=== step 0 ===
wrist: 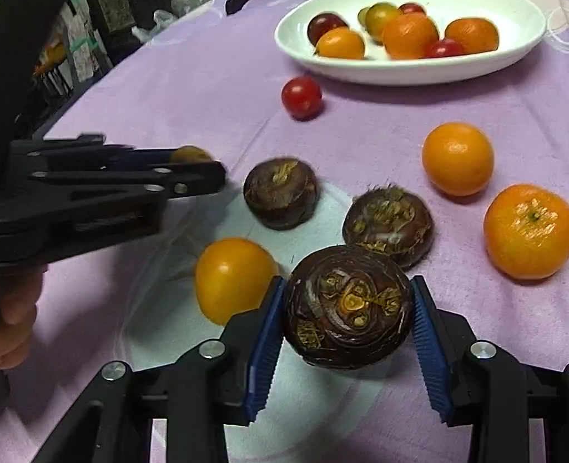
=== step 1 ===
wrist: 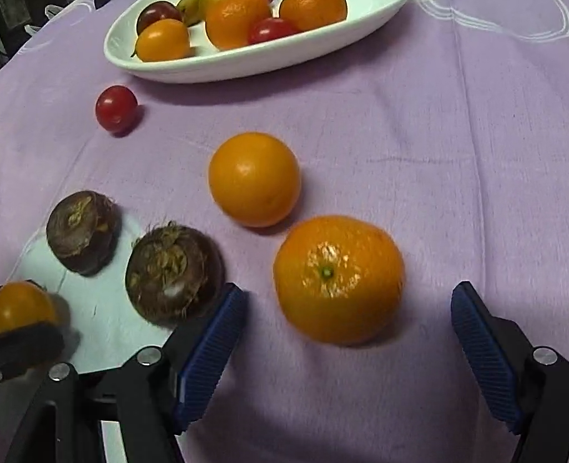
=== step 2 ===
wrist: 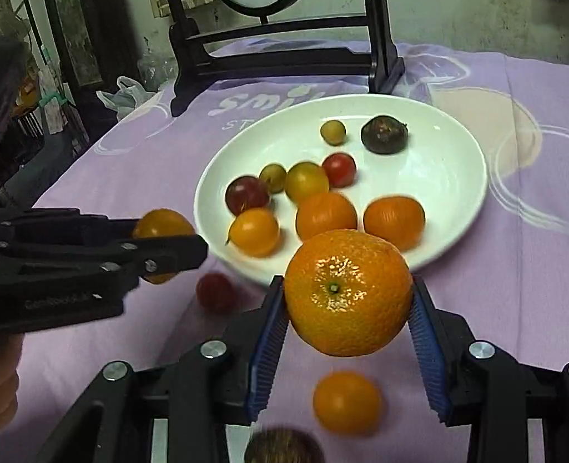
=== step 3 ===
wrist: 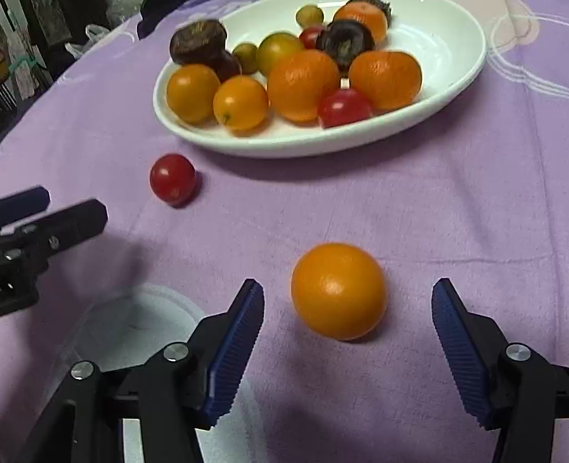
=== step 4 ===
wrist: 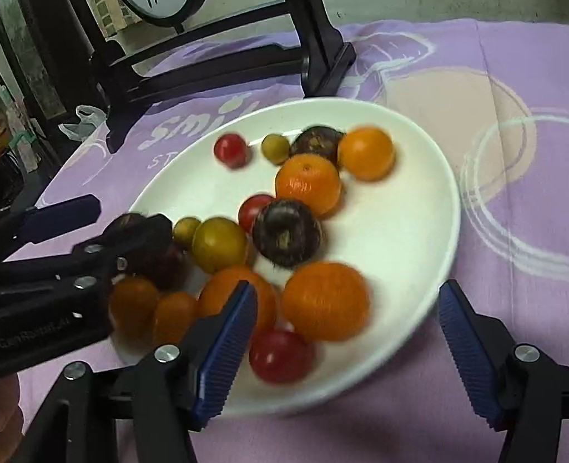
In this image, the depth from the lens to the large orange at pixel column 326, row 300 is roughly 15.4 cm.
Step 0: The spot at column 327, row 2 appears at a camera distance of 32.7 cm.
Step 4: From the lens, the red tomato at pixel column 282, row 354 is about 15.4 cm away.
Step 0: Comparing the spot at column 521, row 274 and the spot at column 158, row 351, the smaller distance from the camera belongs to the spot at column 521, row 274.
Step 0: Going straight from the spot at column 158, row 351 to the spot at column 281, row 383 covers 7.1 cm.
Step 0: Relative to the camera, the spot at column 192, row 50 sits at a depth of 41.1 cm.
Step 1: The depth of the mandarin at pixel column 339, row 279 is 9.7 cm.
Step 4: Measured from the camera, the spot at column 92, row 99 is 134.8 cm away.
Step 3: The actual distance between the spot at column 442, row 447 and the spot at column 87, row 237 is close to 18.0 cm.
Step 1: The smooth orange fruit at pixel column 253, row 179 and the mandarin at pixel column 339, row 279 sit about 4.9 cm from each other.
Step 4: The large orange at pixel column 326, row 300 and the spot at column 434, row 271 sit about 5.3 cm from each other.
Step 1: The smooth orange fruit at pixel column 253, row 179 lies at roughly 12.2 cm from the camera.
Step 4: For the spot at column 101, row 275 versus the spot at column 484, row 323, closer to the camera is the spot at column 484, row 323.
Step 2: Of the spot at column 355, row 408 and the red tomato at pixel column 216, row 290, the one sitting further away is the red tomato at pixel column 216, row 290.
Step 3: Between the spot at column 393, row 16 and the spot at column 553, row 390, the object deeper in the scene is the spot at column 393, row 16.
